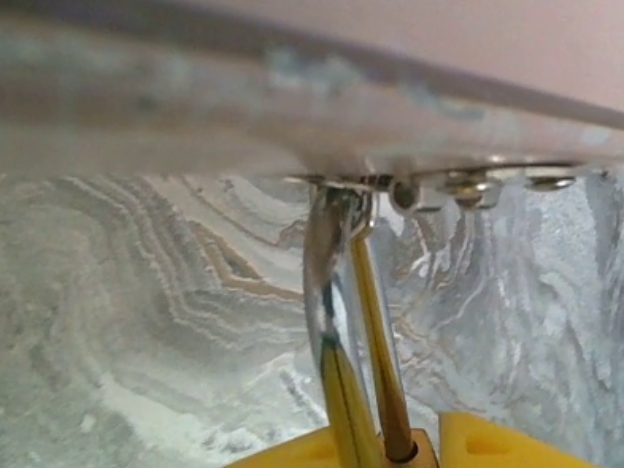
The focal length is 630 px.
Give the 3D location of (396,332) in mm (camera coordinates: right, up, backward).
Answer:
(24, -27, -174)

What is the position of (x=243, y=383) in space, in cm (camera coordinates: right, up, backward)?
(-1.4, -3.2, -13.7)

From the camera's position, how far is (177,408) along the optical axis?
0.410ft

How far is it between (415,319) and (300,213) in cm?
5.7

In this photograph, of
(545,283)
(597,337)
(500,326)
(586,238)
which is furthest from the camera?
(597,337)

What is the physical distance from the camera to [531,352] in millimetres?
242

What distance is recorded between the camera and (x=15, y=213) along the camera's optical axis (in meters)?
0.101

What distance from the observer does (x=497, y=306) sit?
8.58 inches

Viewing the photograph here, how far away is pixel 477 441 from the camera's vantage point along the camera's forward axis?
0.254 ft

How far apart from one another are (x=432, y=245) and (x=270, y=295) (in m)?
0.064

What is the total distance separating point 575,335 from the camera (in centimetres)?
27.6

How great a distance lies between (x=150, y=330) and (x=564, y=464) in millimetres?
78

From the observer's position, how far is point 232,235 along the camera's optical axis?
5.17 inches

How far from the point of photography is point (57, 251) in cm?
10.6

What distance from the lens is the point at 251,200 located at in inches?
5.27

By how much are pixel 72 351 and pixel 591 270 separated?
0.248 m

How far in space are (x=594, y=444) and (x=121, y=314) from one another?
0.914 feet

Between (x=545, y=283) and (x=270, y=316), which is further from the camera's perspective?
(x=545, y=283)

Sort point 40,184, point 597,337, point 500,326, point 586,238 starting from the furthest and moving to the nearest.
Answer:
point 597,337 → point 586,238 → point 500,326 → point 40,184

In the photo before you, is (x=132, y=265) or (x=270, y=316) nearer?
(x=132, y=265)

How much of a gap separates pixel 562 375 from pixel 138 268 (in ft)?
0.705

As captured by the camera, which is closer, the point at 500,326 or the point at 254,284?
the point at 254,284

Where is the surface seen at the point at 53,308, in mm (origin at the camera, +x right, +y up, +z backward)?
(-41, -12, -107)
